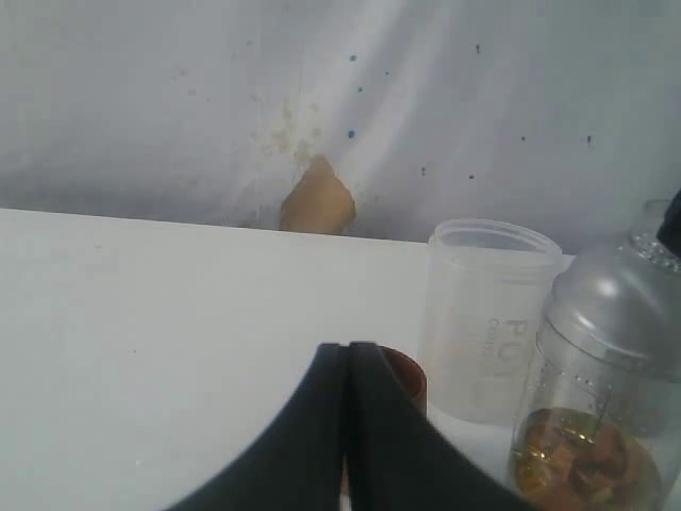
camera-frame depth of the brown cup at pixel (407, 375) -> 36.3 centimetres.
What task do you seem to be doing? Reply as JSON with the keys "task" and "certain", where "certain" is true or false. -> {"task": "reaching for or grasping the reddish-brown cylindrical object on the table", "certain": false}
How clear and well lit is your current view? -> The view is fairly dim and a little soft, but the main objects can still be made out.
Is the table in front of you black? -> No, it's white.
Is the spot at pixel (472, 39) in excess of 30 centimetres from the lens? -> Yes.
